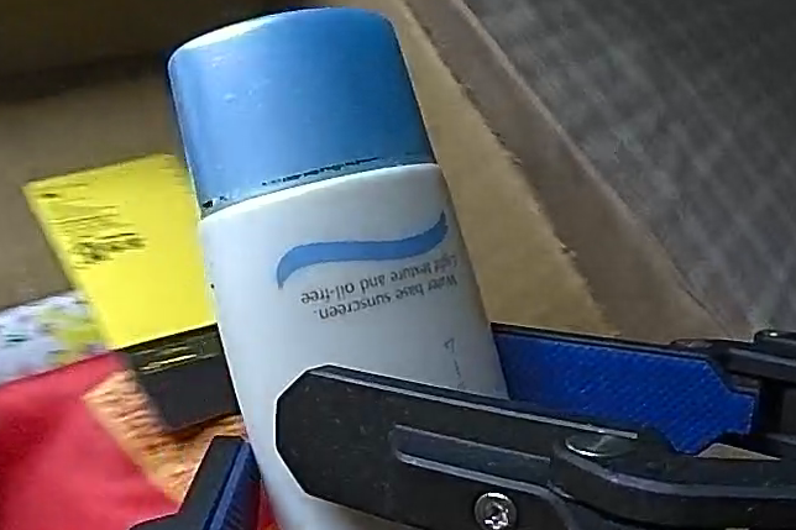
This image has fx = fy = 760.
Operator: To touch the yellow card at [118, 226], would the camera have to travel farther than the blue cap at [289, 98] is from it?
Robot: yes
Operator: Going left to right through the image, is the yellow card at [118, 226] the first of the yellow card at [118, 226] and the blue cap at [289, 98] you would count?
Robot: yes
Operator: If the frame were rotated by one half-turn, where would the yellow card at [118, 226] sit relative to the blue cap at [289, 98], left or right?
Robot: right
Operator: Which is nearer to bumping into the bottom border of the picture: the yellow card at [118, 226] or the blue cap at [289, 98]?
Robot: the yellow card
Operator: Switching sharp focus from the blue cap at [289, 98] to the yellow card at [118, 226], should the focus distance move nearer or farther?
Robot: farther
